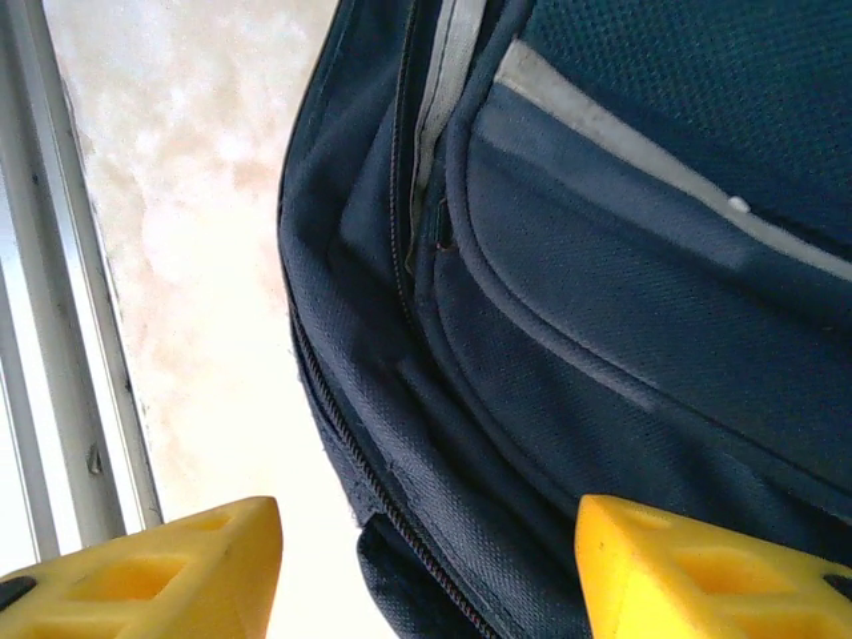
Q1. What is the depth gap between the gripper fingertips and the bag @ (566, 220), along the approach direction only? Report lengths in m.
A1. Estimated 0.050 m.

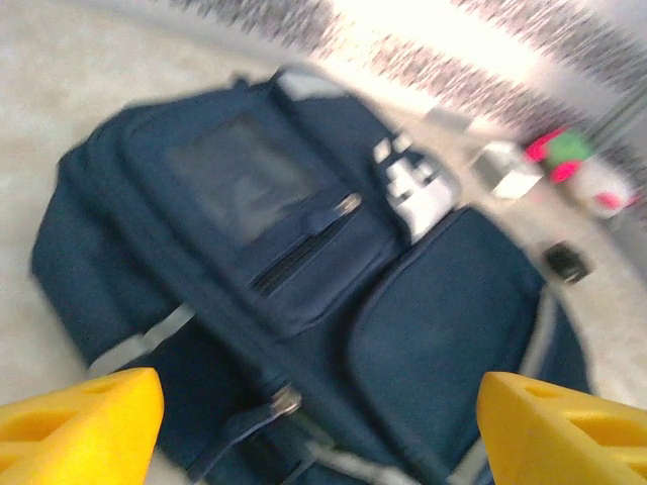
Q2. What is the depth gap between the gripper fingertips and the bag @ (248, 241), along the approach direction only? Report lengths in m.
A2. Estimated 0.146 m.

